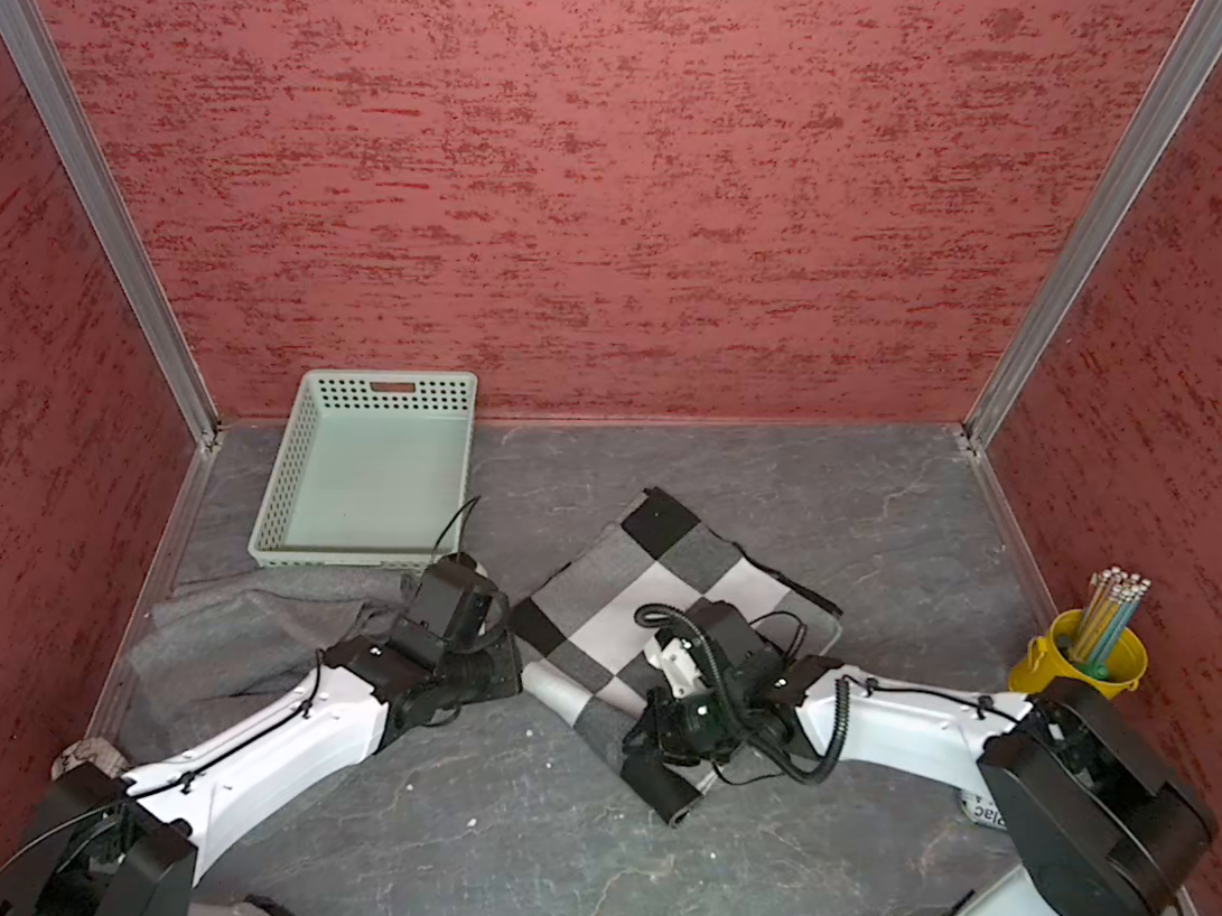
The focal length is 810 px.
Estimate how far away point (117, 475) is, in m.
1.036
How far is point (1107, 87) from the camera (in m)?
0.884
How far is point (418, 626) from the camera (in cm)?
67.4
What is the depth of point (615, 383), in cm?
120.6
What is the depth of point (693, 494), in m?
1.163
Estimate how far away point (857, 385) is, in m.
1.207
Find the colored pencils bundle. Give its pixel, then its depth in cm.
(1112, 597), 84.8 cm
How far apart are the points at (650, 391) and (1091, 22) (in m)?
0.650
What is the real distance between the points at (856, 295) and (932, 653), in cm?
47.5
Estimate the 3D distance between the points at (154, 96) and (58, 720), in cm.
70.6
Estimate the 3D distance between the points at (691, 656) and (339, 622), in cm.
42.9
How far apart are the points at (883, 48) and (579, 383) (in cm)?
55.9
